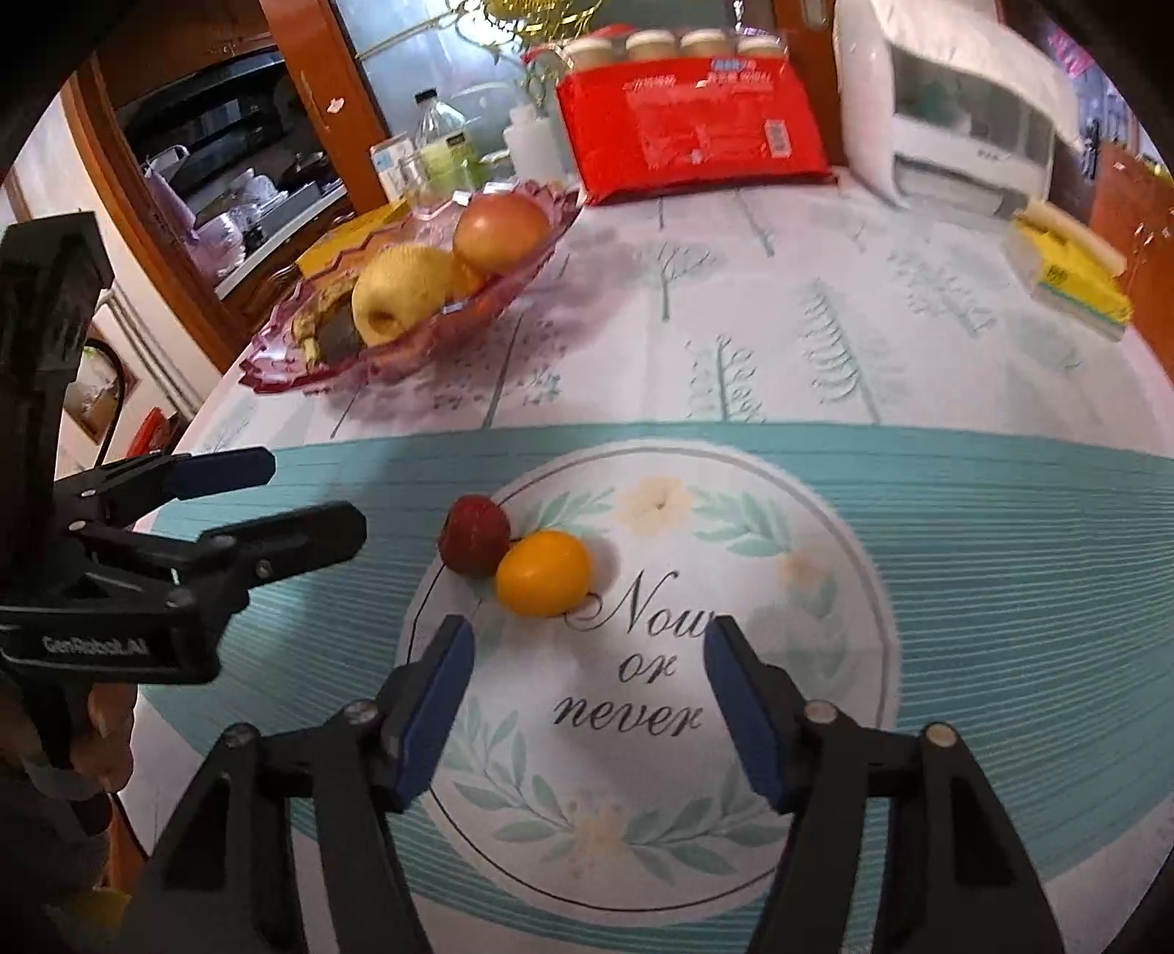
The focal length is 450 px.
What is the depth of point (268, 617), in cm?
20.5
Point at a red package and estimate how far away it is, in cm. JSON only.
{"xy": [650, 127], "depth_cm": 32.6}
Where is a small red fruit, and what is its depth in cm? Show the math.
Position in the image: (475, 534)
Endpoints: (462, 574), (490, 499)
Apparent span = √((490 − 462)² + (574 − 499)²) = 80 px
Physical span ≈ 3.2 cm
Distance = focal length × physical span / apparent span = 450 × 3.2 / 80 = 18.0 cm
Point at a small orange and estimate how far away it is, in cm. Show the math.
Position in the image: (544, 574)
Endpoints: (496, 573), (591, 573)
Apparent span = 591 − 496 = 95 px
Physical span ≈ 3.5 cm
Distance = focal length × physical span / apparent span = 450 × 3.5 / 95 = 16.6 cm
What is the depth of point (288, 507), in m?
0.25
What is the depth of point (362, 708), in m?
0.07
